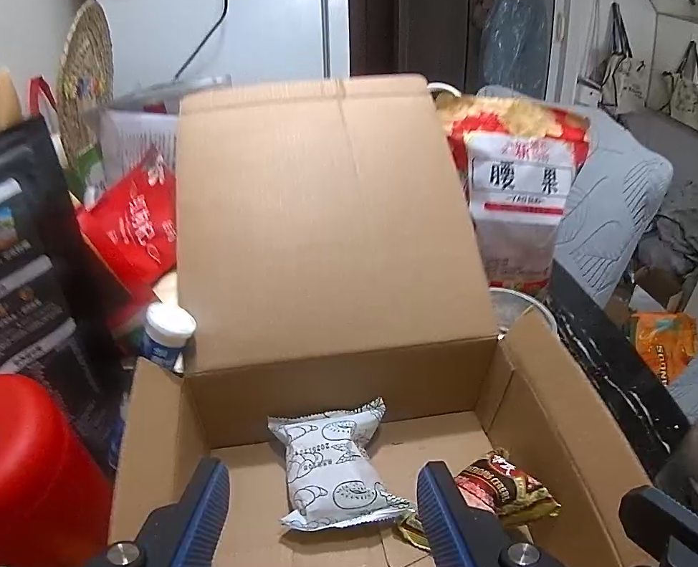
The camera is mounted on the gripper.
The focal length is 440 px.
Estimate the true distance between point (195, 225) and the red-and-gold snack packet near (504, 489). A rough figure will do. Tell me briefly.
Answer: The distance separating point (195, 225) and the red-and-gold snack packet near (504, 489) is roughly 281 mm.
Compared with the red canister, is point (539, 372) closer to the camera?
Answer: No
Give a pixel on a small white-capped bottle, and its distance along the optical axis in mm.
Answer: (168, 332), 258 mm
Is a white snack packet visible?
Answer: Yes
